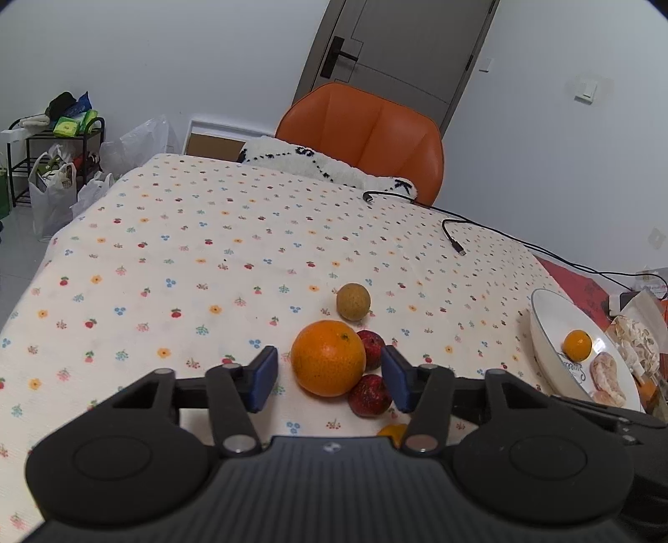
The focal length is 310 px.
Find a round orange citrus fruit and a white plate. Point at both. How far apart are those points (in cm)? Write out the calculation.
Round orange citrus fruit: at (328, 355), depth ≈ 15.3 cm
White plate: at (555, 315), depth ≈ 32.0 cm
Difference in the image plane ≈ 28.6 cm
Depth difference = 32.0 - 15.3 = 16.7 cm
Total distance = sqrt(difference in the image plane^2 + depth difference^2) = sqrt(28.6^2 + 16.7^2) = 33.1 cm
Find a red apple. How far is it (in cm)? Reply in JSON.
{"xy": [370, 398], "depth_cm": 15.9}
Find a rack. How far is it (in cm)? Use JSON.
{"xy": [94, 133], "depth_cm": 107.8}
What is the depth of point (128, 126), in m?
1.23
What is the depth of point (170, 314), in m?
0.17
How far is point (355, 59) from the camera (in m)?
1.28
